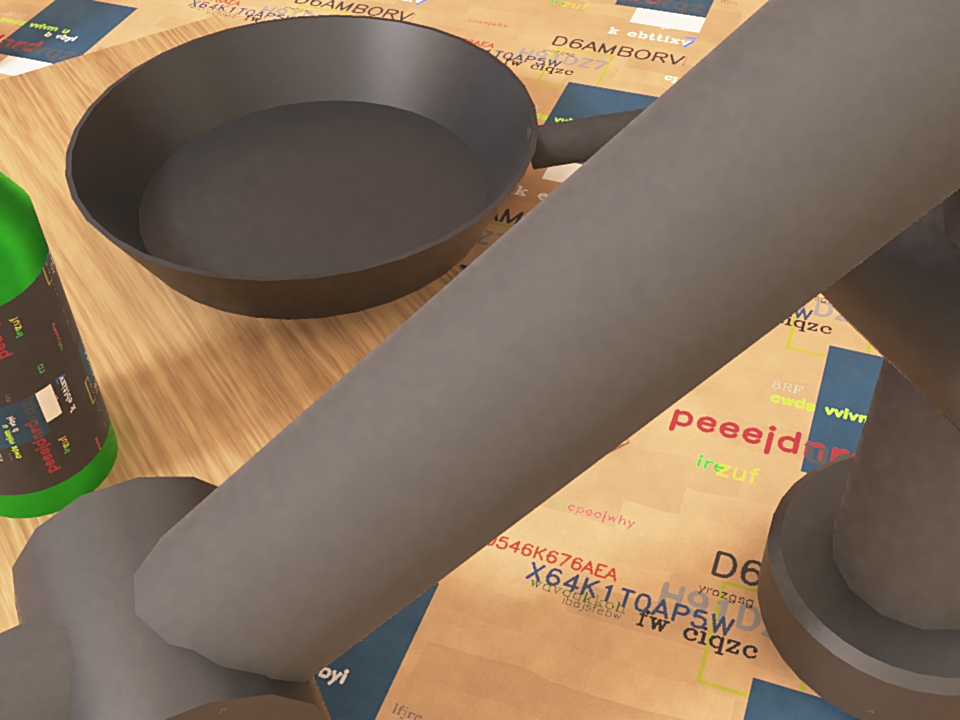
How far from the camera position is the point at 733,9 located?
2.542ft

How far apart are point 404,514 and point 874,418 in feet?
0.527

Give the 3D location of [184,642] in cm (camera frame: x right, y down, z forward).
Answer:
(-8.2, 7.8, 32.4)

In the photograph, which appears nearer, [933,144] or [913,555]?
[933,144]

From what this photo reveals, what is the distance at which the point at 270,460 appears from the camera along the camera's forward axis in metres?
0.318

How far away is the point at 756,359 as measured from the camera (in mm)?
539

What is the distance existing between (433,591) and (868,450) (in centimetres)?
17.3

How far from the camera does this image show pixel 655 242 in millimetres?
261

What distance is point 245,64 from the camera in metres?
0.683

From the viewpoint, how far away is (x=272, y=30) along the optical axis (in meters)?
0.684

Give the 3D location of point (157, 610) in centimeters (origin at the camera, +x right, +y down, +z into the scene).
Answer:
(-9.0, 7.0, 32.8)

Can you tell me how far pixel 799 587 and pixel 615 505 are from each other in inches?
3.70

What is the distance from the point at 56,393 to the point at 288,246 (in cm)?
17.6

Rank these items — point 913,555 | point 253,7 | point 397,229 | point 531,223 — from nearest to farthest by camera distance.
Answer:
point 531,223, point 913,555, point 397,229, point 253,7

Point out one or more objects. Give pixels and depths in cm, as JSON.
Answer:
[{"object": "pan", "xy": [312, 161], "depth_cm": 65.2}]

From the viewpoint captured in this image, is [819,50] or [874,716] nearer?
[819,50]

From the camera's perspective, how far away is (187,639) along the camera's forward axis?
1.061ft

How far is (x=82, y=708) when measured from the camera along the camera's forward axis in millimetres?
319
